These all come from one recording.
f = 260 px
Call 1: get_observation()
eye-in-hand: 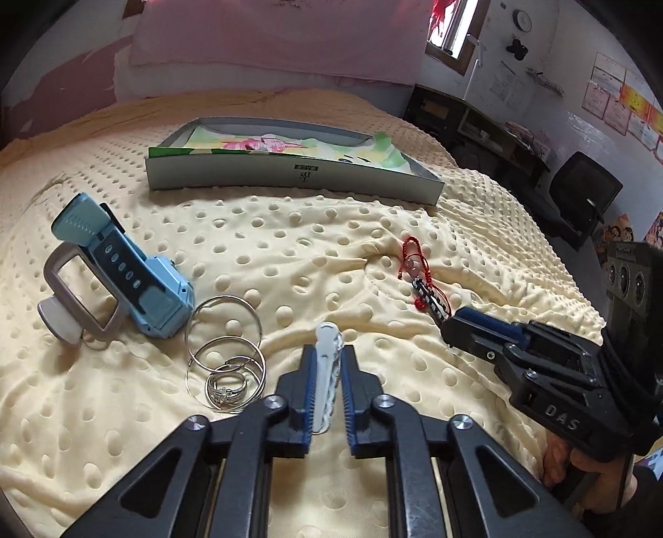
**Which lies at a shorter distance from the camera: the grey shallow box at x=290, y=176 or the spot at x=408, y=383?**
the spot at x=408, y=383

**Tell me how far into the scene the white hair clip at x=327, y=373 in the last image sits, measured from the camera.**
11.5 centimeters

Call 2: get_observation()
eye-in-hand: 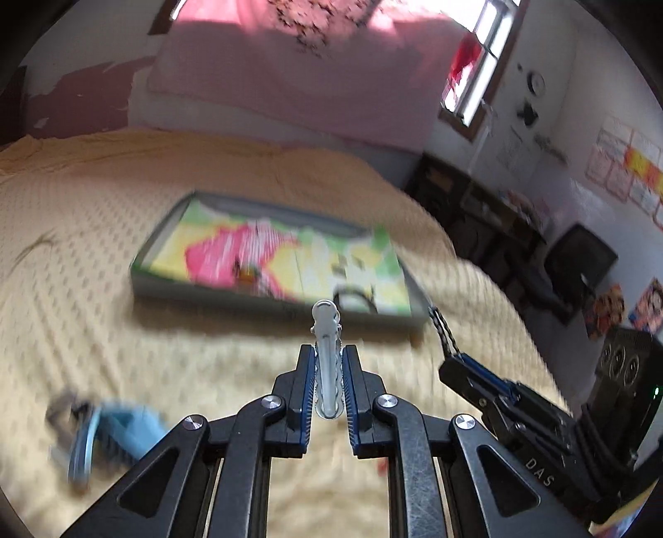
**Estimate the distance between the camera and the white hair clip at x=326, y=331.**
12.7 centimeters

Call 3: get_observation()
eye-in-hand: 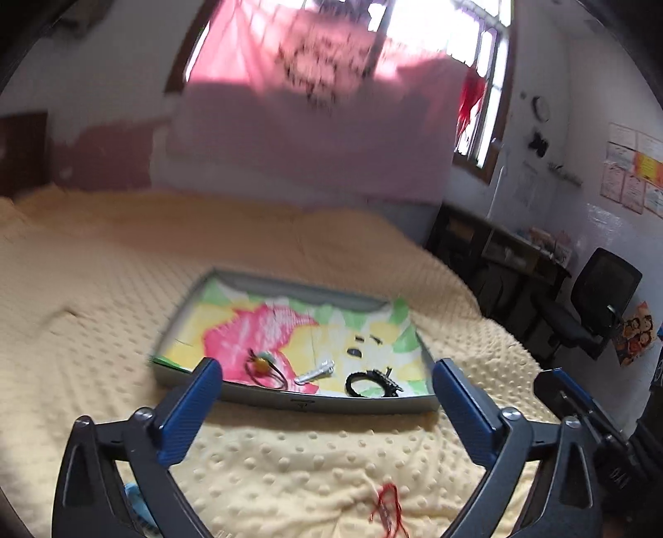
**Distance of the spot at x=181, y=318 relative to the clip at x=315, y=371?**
19.2 centimeters

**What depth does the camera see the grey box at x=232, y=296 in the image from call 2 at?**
21.7 centimeters

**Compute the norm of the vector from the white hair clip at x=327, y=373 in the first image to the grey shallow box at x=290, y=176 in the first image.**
19.4 centimeters

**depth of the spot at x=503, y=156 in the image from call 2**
125.8 centimeters

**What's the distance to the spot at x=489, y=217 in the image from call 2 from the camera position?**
113.1 centimeters

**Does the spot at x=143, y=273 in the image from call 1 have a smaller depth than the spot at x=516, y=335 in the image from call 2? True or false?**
true

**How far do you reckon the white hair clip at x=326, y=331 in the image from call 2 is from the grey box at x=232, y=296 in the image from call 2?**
12.4 centimeters

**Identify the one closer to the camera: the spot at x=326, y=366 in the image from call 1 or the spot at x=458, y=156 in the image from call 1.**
the spot at x=326, y=366 in the image from call 1

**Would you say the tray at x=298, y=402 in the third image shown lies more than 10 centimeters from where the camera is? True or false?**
true

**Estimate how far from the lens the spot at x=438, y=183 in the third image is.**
111.9 centimeters

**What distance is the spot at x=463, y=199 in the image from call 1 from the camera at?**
35.5 centimeters

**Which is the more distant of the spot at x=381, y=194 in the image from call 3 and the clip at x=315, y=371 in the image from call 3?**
the spot at x=381, y=194 in the image from call 3

